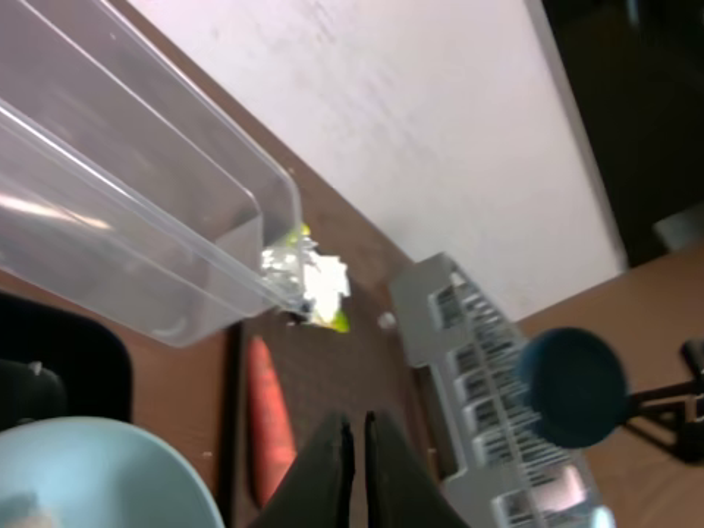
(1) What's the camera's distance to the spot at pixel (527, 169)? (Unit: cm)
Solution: Approximately 80.4 cm.
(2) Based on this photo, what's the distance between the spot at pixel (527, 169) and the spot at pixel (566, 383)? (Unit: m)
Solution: Approximately 0.366 m.
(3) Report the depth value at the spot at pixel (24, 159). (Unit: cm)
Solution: Approximately 19.7 cm.
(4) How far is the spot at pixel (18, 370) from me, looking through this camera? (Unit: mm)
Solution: Approximately 235 mm.
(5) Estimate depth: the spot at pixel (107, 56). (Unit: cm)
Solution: Approximately 29.0 cm.
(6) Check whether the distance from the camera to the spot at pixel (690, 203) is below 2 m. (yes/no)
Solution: Yes.
